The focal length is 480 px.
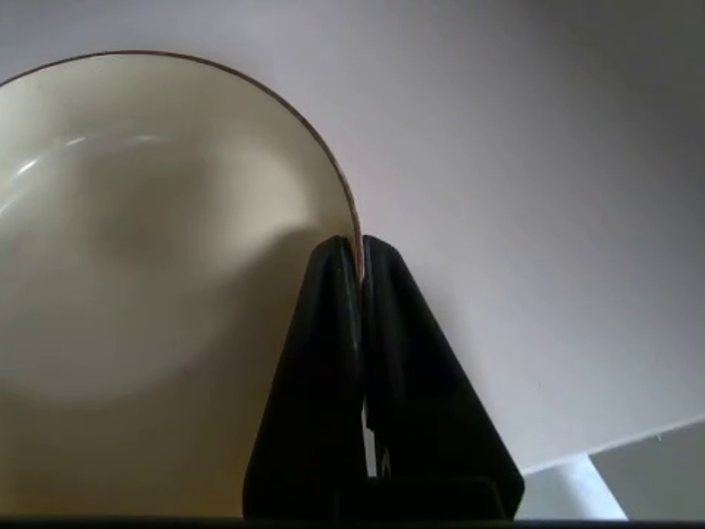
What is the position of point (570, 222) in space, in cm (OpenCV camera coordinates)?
(5.9, -1.2, 13.5)

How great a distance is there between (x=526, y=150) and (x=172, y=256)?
10.8 centimetres

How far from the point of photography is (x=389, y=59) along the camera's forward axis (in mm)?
148

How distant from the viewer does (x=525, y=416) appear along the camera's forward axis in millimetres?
126

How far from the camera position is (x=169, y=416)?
0.13 metres

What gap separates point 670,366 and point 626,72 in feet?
0.27

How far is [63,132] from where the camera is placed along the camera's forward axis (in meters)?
0.14

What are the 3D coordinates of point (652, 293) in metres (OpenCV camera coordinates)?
(0.078, 0.007, 0.131)

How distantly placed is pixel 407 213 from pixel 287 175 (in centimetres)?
3.6

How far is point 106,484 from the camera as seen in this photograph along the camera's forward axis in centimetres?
12.7

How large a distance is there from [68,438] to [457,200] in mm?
129

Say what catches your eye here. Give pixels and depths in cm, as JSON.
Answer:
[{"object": "small bowl", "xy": [99, 265], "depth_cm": 14.2}]

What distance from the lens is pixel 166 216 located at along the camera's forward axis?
143 millimetres

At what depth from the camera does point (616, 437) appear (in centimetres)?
12.4

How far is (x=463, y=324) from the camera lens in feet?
0.43
